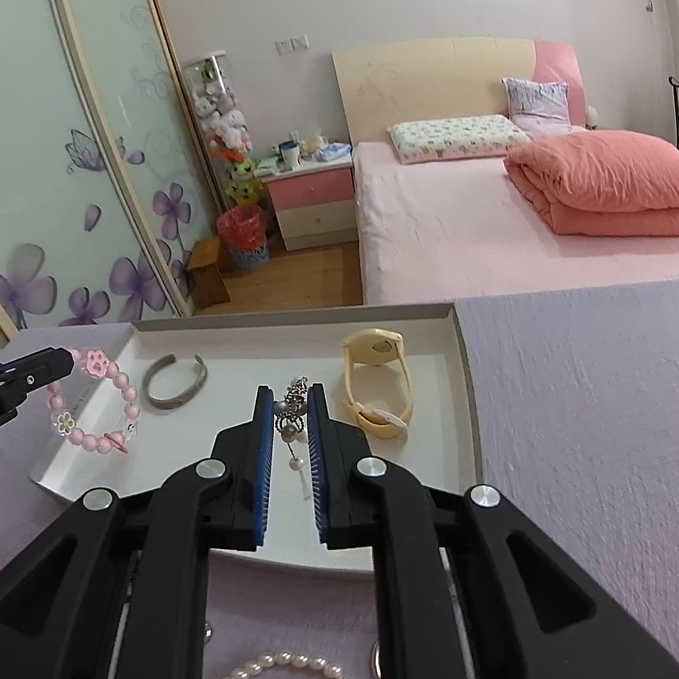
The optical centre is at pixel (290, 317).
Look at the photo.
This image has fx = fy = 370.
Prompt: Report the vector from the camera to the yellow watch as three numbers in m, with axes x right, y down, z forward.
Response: (0.061, 0.031, 0.271)

